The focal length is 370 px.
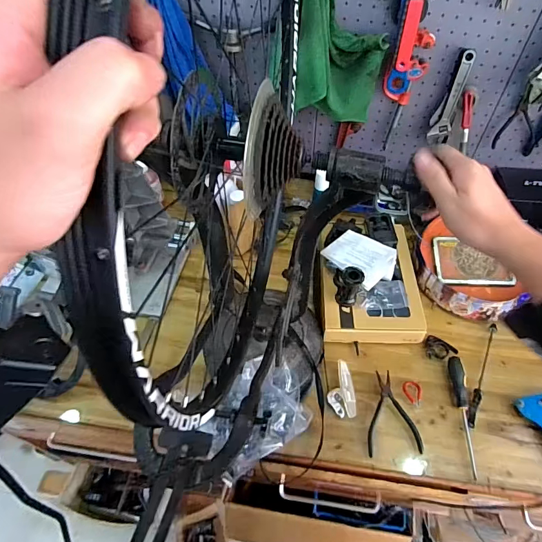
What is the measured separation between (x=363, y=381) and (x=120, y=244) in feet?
2.33

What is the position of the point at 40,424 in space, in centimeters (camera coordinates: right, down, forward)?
(-45.9, 30.9, 85.6)

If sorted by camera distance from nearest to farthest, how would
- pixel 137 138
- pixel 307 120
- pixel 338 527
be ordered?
pixel 137 138 < pixel 338 527 < pixel 307 120

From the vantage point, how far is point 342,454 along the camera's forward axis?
710mm

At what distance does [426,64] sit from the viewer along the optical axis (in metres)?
0.79

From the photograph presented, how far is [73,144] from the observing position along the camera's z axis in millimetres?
130

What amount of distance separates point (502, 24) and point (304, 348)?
81.0 centimetres

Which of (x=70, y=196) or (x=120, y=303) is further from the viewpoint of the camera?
(x=120, y=303)

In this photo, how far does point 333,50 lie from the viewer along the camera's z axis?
795mm

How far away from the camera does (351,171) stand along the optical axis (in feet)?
1.24

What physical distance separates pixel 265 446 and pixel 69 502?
83.5 cm

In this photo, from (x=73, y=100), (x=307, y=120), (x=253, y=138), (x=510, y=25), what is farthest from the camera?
(x=307, y=120)

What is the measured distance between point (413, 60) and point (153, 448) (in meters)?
0.88

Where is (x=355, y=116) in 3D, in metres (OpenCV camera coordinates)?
(0.220, -0.398, 0.909)

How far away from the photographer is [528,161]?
92.1 centimetres

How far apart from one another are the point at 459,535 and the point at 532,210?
2.868 feet

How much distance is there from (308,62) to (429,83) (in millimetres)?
310

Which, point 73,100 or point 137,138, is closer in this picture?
point 73,100

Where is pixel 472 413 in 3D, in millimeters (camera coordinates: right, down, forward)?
(406, 282, 725)

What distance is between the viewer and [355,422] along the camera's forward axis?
2.395 ft

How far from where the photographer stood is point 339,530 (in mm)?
852

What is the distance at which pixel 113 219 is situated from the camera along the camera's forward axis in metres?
0.16

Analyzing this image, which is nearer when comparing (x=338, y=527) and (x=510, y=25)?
(x=510, y=25)
